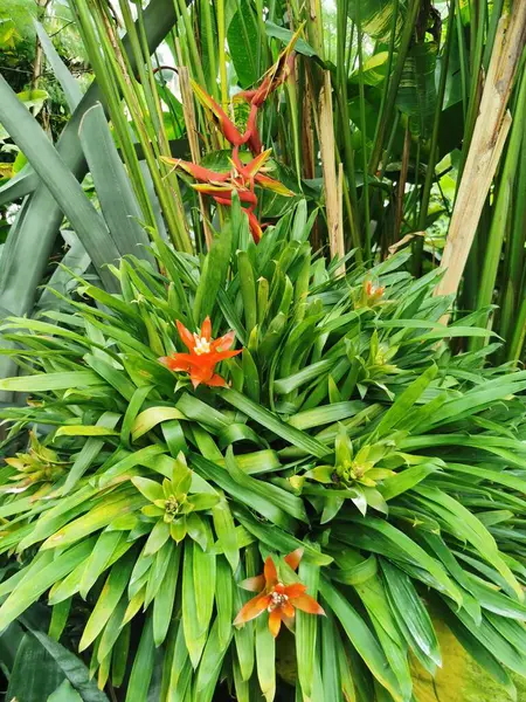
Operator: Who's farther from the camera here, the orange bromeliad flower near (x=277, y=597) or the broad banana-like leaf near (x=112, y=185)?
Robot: The broad banana-like leaf
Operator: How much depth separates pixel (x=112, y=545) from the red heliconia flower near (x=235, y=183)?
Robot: 19.1 cm
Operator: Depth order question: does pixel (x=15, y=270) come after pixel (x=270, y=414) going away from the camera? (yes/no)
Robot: Yes
